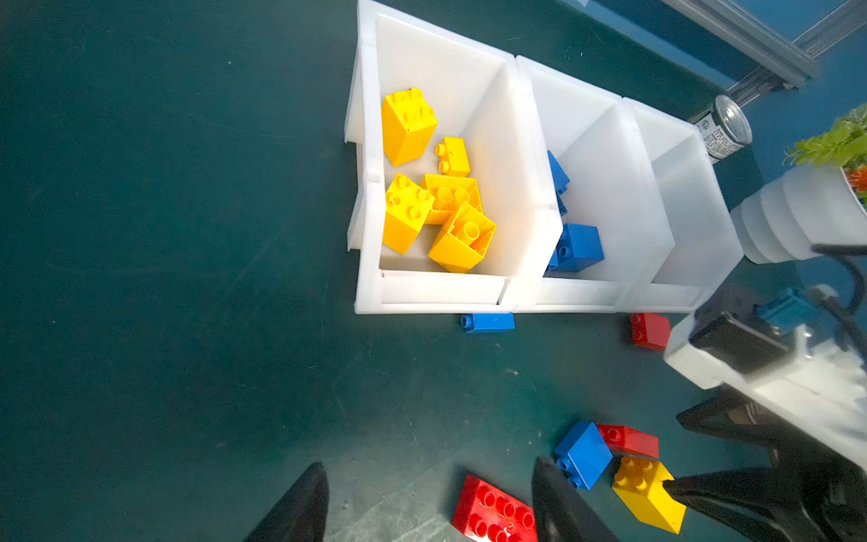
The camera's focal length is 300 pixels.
- distance from fingertips to the red oblong brick at (495, 514)? (in inches)
= 5.5
